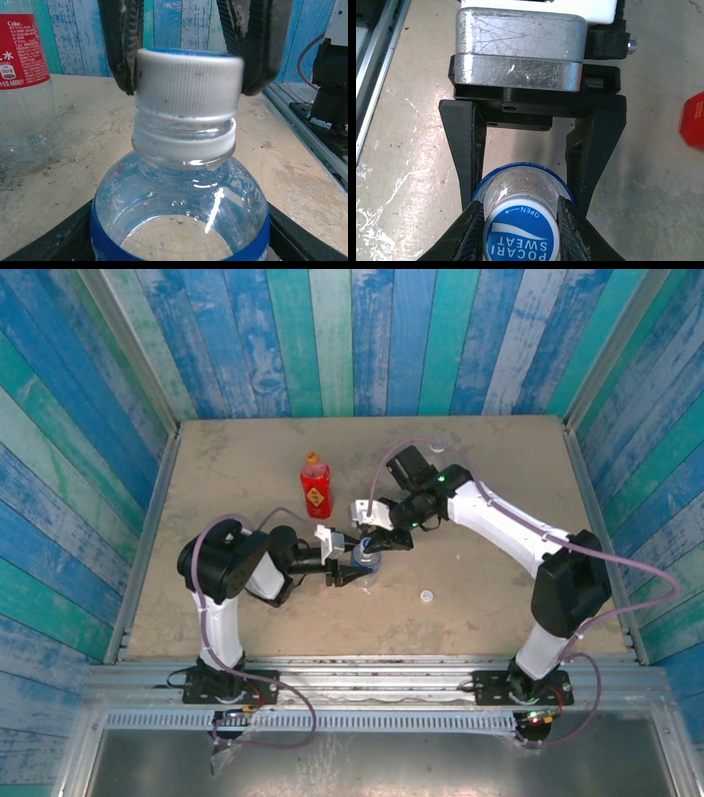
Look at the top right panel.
1. How far is the metal rail at (358,59) beyond where the jaws currently end, along the gripper axis?
about 23.0 centimeters
2. How far is the all-red bottle at (698,120) beyond where the jaws currently end, along the gripper axis?
about 14.5 centimeters
3. Tell me which way, left or right, the TCP should go for the metal rail at (358,59).
left
4. The all-red bottle at (698,120) sits on which side of the fingers, left or right?
right
